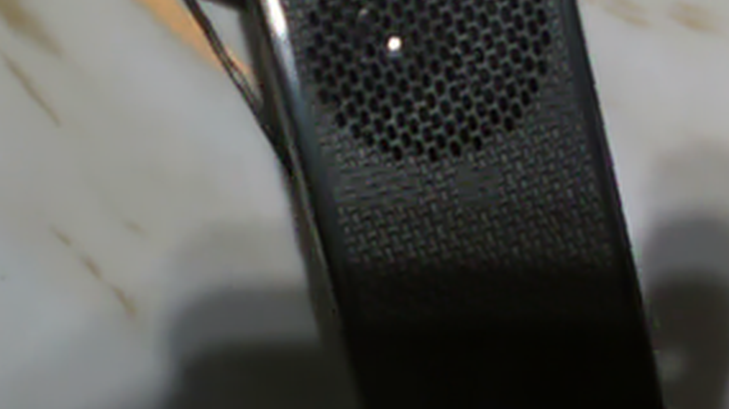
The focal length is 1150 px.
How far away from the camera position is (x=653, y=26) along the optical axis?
0.915 ft

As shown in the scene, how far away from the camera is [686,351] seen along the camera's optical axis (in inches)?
11.17

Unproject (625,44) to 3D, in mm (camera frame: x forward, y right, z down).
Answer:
(279, 62, -37)

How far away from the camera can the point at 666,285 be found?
283 millimetres

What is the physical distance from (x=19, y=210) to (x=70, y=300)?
0.080 ft

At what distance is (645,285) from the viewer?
282 millimetres

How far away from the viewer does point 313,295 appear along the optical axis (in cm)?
27.9

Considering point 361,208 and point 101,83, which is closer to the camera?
point 361,208

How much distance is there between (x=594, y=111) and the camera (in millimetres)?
226

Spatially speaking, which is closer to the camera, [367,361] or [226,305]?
[367,361]

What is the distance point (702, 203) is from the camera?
0.924 ft

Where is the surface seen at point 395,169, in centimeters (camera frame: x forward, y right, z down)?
(22.2, 0.6, -0.7)

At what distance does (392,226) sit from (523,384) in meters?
0.04

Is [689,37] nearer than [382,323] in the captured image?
No

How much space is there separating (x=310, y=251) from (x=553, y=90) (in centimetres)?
8.1

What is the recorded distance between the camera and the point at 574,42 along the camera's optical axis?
0.23 metres

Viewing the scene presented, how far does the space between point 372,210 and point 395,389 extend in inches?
1.41

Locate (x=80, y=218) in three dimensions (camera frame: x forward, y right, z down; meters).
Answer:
(0.275, -0.068, 0.003)

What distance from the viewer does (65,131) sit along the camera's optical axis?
27.4 cm
